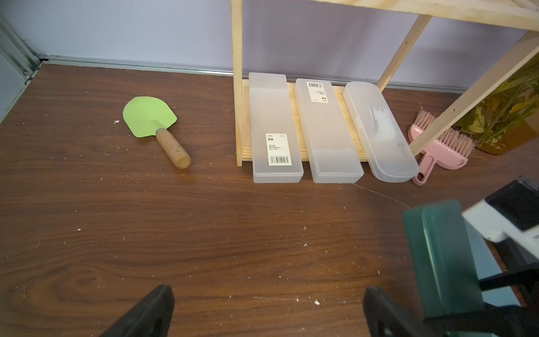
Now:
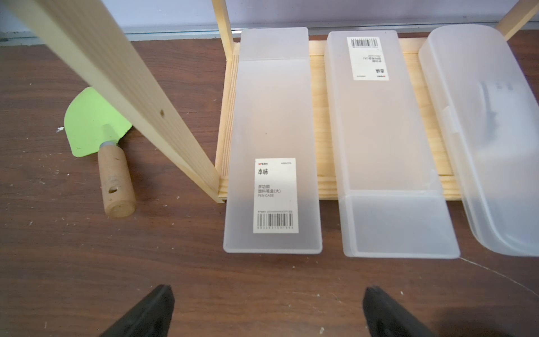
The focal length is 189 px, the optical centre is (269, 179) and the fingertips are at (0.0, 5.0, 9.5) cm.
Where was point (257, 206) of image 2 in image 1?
[269, 154]
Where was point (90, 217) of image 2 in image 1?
[149, 174]
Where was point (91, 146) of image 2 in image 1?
[146, 132]
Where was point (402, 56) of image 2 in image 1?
[334, 94]
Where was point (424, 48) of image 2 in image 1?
[345, 91]
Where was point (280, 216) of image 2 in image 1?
[281, 158]
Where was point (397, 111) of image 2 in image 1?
[333, 117]
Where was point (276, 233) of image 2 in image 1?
[280, 165]
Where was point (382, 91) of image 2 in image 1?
[326, 107]
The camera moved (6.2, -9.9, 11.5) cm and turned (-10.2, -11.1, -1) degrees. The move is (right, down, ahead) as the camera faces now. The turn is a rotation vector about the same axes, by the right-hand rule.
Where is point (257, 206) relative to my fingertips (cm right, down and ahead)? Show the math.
Match in image 1: (269, 154)
Lens distortion: small
Corrected for the turn = (269, 154) rotated by (10.2, 11.1, 1) degrees = (308, 118)
Parallax in y = 118 − 206 = -88 px
Pixels from centre = 118 − 179 = -61 px
Depth = (focal length × move down − pixels from centre × move ahead) / parallax = (189 × (-9.9) − (-61) × 11.5) / (-88) = (-1871.1 − (-701.5)) / (-88) = -1169.6 / (-88) = 13.3 cm
Right of the camera ≈ -0.8 cm
Down from the camera ≈ 1.7 cm
Offset = (right, down, depth) − fingertips = (-0.8, 1.7, 13.3) − (0.0, 5.0, 9.5) = (-0.8, -3.3, 3.8) cm
Between the fingers? no
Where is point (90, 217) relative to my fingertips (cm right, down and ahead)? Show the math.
Match in image 1: (149, 174)
Lens distortion: small
Corrected for the turn = (149, 174) rotated by (10.2, 11.1, 1) degrees = (194, 140)
Parallax in x = 194 − 90 = 104 px
Pixels from centre = 194 − 269 = -75 px
Depth = (focal length × move right − pixels from centre × move ahead) / parallax = (189 × 6.2 − (-75) × 11.5) / 104 = (1171.8 − (-862.5)) / 104 = 2034.3 / 104 = 19.6 cm
Right of the camera ≈ -18.6 cm
Down from the camera ≈ 3.6 cm
Offset = (right, down, depth) − fingertips = (-18.6, 3.6, 19.6) − (0.0, 5.0, 9.5) = (-18.6, -1.4, 10.1) cm
Between the fingers? no
